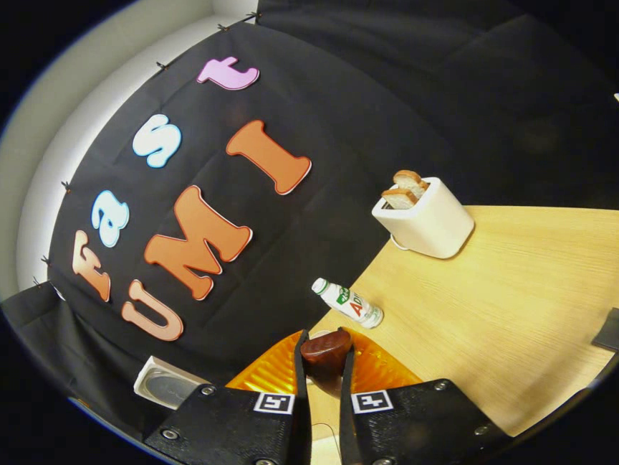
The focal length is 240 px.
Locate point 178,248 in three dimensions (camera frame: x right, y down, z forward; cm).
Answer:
(-47.5, 6.7, 73.3)

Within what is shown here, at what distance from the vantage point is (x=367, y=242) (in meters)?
0.809

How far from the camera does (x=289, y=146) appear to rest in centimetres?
74.1

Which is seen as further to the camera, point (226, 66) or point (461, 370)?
point (226, 66)

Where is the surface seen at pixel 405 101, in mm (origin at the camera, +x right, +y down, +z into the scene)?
(386, -608, 740)

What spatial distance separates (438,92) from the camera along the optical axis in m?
0.595

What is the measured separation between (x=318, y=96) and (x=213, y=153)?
456 millimetres

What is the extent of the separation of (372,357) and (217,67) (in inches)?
45.13

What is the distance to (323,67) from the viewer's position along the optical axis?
0.720m

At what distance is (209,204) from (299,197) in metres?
0.310

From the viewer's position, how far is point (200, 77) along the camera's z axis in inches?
26.63

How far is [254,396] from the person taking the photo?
0.063 m

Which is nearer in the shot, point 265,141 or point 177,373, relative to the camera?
point 177,373

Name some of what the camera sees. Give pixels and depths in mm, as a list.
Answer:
- wooden table (504,310): 220 mm
- small bottle (350,303): 446 mm
- white toaster (429,217): 360 mm
- brown wooden spoon (325,348): 101 mm

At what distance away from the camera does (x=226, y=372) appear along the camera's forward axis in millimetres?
841

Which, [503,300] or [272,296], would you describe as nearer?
[503,300]

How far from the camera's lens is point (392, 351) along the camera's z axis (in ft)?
1.189

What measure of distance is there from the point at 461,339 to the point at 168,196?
0.928 meters
